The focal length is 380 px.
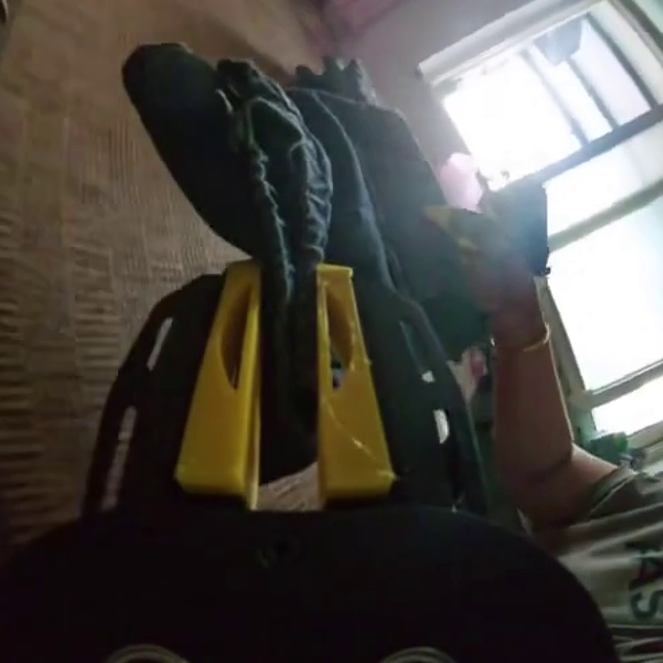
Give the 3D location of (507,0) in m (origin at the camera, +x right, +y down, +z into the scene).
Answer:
(0.966, -1.609, 1.329)

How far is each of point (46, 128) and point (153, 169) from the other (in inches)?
4.59

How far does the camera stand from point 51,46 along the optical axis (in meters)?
0.226

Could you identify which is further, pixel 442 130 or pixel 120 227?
pixel 442 130

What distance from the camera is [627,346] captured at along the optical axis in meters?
1.577

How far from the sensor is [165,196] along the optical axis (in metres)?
0.329

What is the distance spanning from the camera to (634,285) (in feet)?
5.022

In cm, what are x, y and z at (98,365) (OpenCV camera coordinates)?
(-15.8, 2.9, 23.2)

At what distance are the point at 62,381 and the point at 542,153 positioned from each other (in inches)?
84.79

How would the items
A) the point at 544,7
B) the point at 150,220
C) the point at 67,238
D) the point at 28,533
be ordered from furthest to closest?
1. the point at 544,7
2. the point at 150,220
3. the point at 67,238
4. the point at 28,533

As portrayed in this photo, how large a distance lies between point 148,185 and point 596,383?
80.92 inches

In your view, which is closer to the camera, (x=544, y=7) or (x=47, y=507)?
(x=47, y=507)

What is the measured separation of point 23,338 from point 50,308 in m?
0.030

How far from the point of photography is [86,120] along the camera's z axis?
258 mm

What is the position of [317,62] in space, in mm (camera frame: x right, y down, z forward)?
(-34, -910, 1081)

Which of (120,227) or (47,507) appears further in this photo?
(120,227)

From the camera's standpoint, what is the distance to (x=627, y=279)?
1.541 metres

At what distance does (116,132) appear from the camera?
0.942 ft

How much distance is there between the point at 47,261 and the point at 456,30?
211.0cm

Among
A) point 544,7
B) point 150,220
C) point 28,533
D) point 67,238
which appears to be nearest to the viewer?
point 28,533

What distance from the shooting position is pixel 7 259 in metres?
0.185

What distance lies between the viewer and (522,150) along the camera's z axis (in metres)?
1.701

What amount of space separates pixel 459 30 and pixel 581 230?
1179 millimetres
